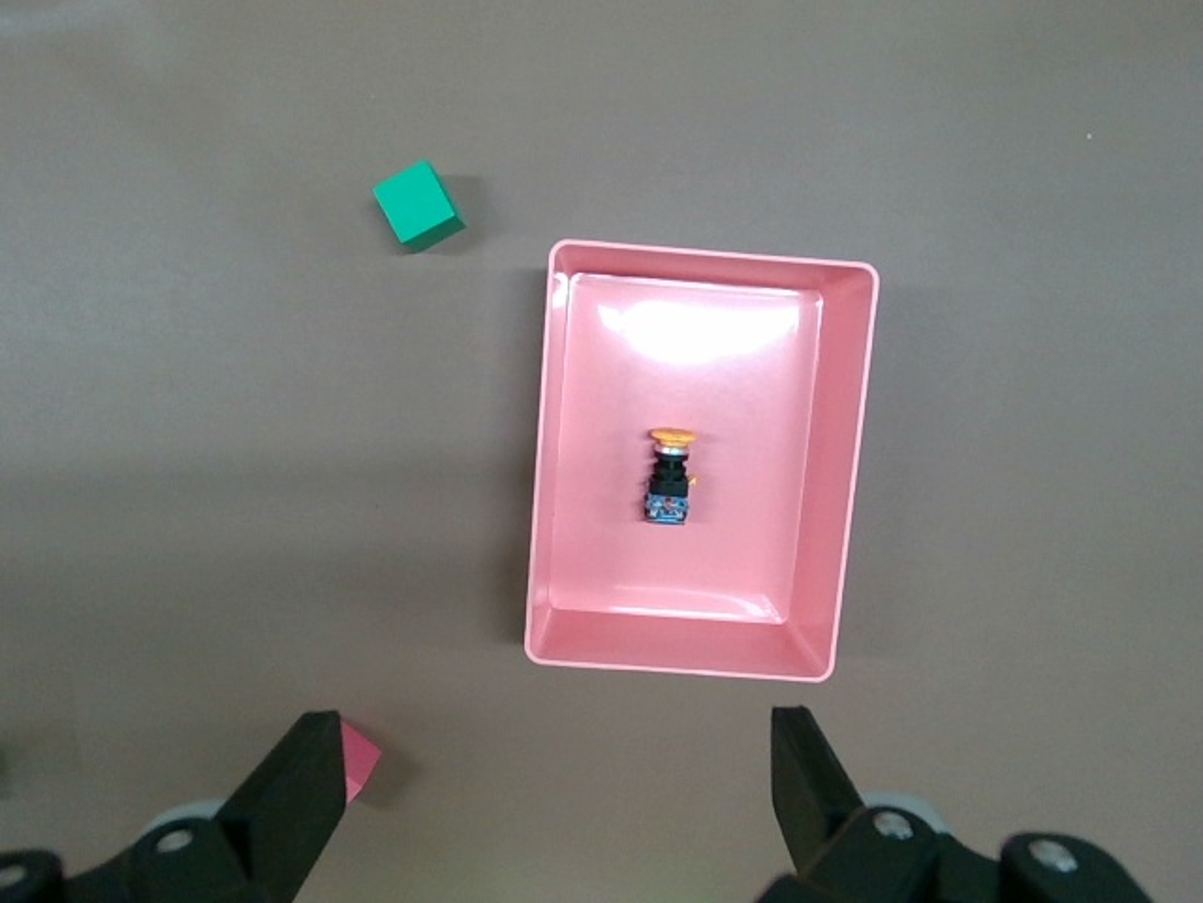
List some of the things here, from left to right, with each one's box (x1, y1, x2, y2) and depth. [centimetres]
- green cube: [374, 160, 464, 252], 57.1 cm
- pink plastic tray: [526, 241, 878, 681], 63.2 cm
- toy minifigure: [645, 427, 695, 525], 62.0 cm

